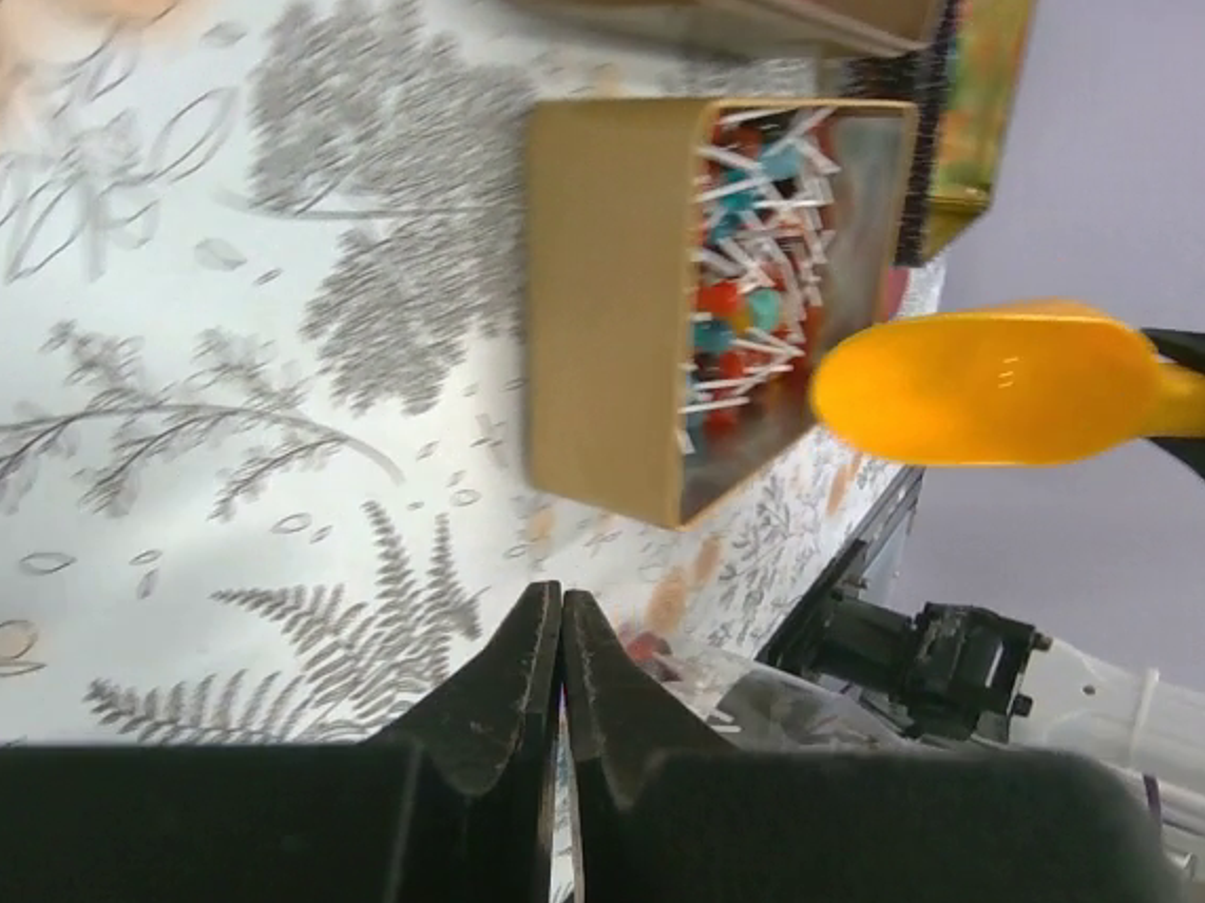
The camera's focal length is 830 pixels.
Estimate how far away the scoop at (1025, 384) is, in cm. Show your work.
Actual size ≈ 13.3 cm
Edges: (814, 412), (1181, 365)
Size in the image = √((1181 - 814)² + (412 - 365)²) = 370 px
Depth = focal length × actual size / size in the image = 830 × 13.3 / 370 = 29.8 cm
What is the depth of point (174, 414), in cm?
15.3
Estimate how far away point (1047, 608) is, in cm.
81.9
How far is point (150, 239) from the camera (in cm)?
14.1
